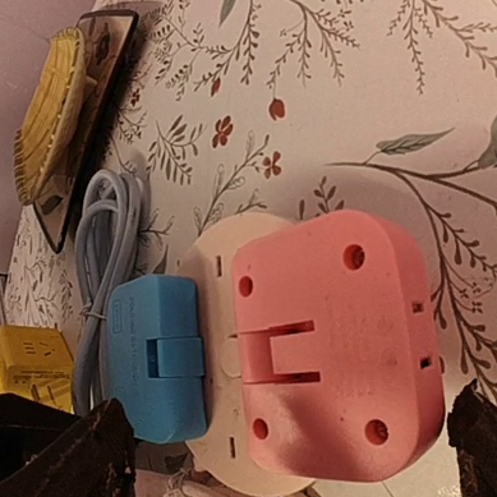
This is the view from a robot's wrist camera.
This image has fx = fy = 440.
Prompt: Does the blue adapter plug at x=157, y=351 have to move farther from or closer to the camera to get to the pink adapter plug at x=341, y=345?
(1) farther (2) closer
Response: 2

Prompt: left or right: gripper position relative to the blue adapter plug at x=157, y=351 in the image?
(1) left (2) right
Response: 2

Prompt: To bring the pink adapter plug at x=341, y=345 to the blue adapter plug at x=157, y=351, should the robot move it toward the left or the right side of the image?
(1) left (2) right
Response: 1

